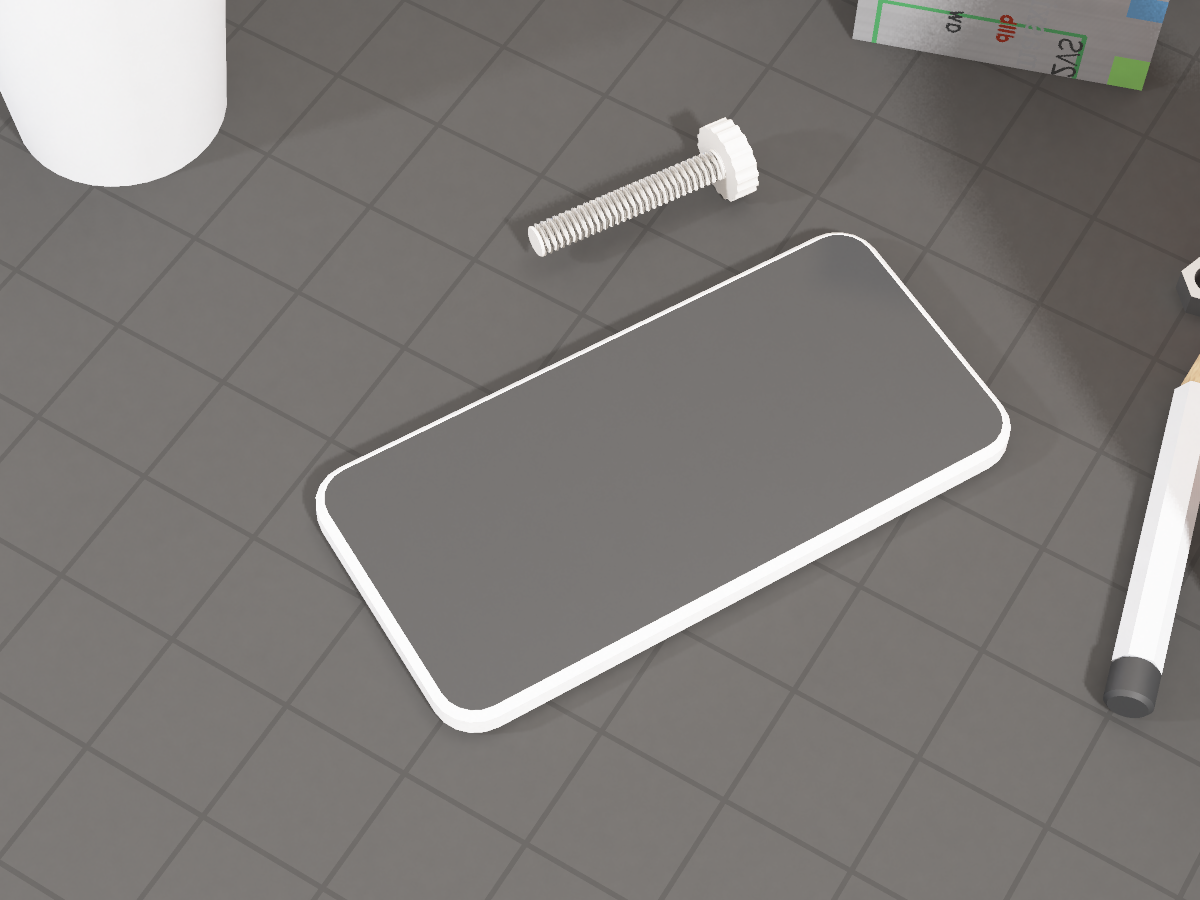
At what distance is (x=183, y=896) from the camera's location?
50.4cm

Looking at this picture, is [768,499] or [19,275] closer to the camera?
[768,499]

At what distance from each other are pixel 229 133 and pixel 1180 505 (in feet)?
0.801

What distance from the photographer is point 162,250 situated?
0.591 metres

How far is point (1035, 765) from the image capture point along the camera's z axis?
0.523 metres

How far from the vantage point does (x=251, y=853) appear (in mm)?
509

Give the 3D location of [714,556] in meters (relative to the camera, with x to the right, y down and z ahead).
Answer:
(0.025, 0.023, 0.539)

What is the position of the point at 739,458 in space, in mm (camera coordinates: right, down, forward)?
(31, 2, 553)

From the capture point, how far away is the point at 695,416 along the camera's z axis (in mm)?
559

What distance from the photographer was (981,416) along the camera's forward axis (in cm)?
56.0

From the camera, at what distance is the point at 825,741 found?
0.525m

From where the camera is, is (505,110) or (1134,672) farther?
(505,110)

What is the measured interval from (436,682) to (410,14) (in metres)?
0.194

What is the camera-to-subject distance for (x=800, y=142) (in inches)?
24.09

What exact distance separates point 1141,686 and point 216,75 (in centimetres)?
25.7

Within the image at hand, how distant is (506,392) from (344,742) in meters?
0.090

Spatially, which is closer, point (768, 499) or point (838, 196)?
point (768, 499)
